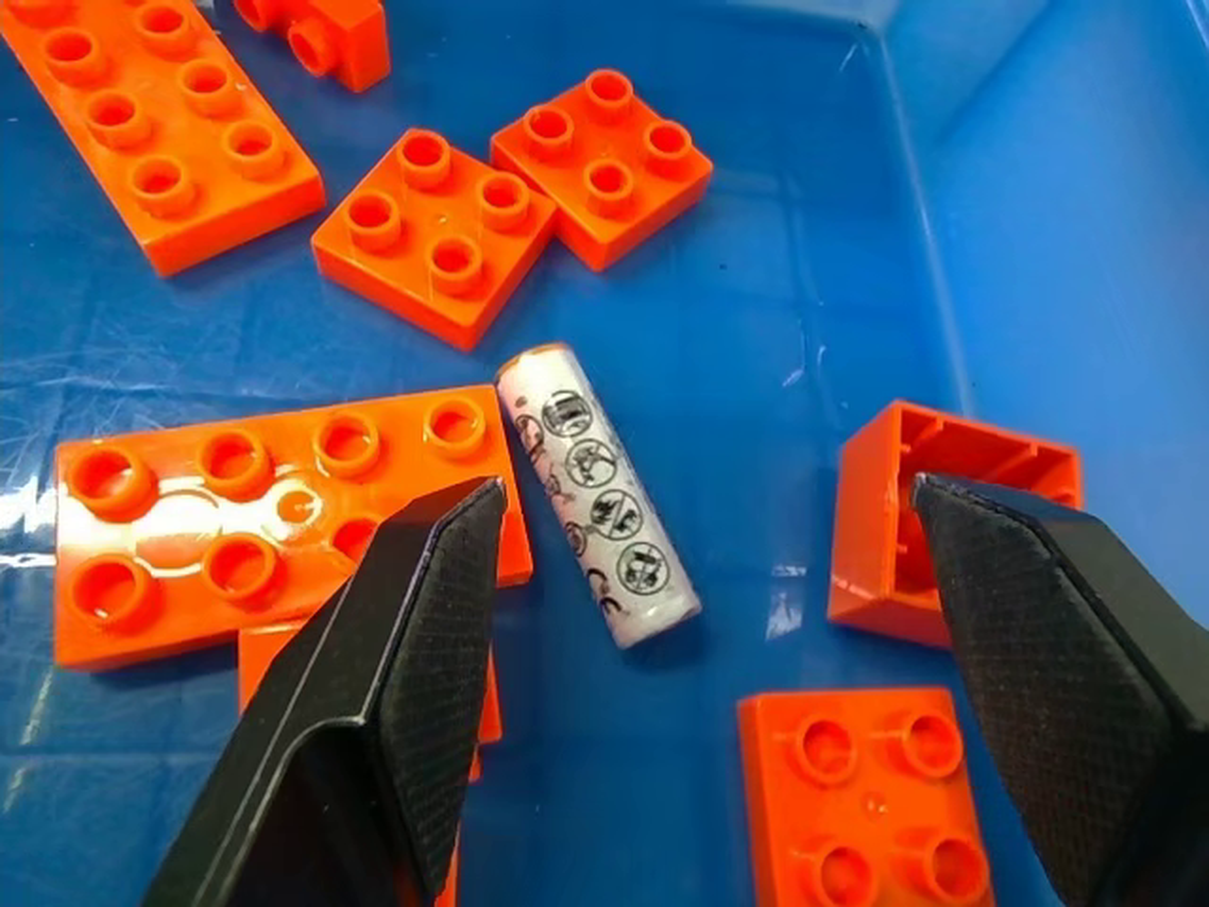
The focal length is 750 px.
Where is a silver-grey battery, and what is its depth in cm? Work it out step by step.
Pixel: (595, 496)
Edges: (528, 350), (662, 631)
Size in the image = √((662 − 528)² + (631 − 350)²) = 311 px
Actual size ≈ 5.3 cm
Depth = focal length × actual size / size in the image = 750 × 5.3 / 311 = 12.8 cm
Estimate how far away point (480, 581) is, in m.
0.096
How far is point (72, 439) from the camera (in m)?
0.119
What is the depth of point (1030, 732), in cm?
7.5
